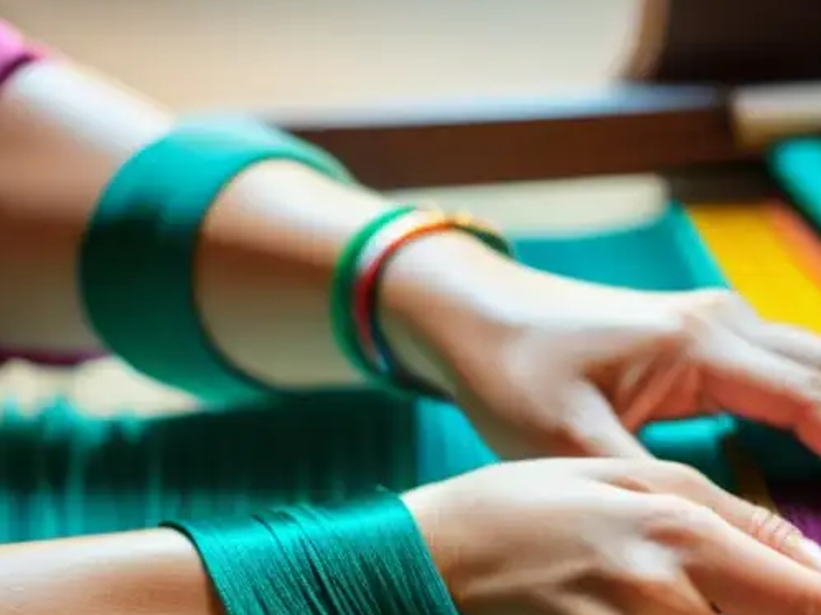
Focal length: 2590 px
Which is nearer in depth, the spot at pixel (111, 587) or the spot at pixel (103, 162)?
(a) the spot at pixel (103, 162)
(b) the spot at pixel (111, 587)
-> (b)
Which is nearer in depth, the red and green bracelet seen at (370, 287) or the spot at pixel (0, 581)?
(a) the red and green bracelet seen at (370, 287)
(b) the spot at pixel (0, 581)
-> (b)
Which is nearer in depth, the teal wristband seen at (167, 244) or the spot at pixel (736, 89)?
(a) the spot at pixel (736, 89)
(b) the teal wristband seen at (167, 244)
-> (b)
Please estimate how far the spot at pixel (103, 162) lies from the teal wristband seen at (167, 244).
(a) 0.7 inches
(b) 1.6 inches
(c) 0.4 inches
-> (b)
